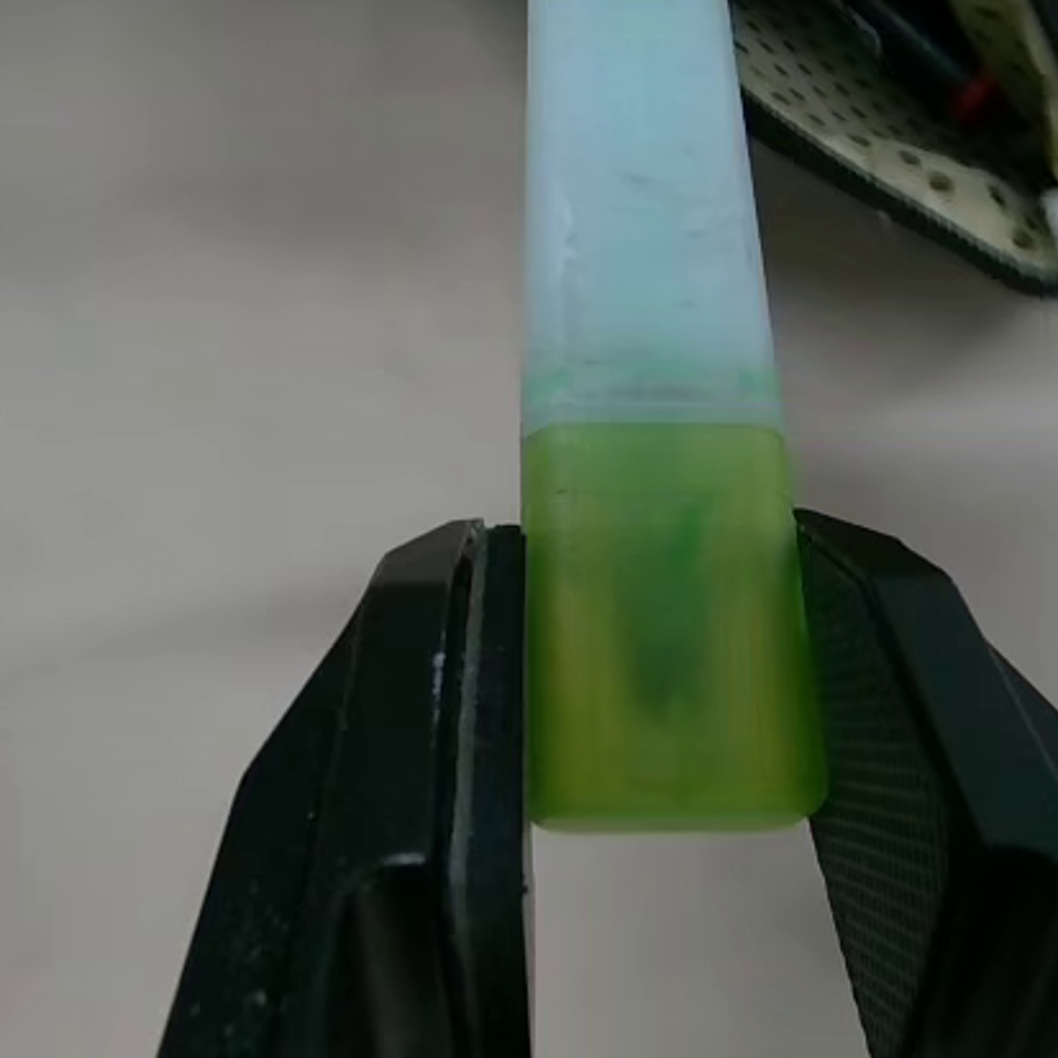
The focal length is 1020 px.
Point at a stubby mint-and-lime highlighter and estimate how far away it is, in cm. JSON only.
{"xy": [669, 672], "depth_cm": 8.2}
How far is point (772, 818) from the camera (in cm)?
7.9
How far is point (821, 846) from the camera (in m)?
0.08
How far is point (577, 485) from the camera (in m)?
0.09
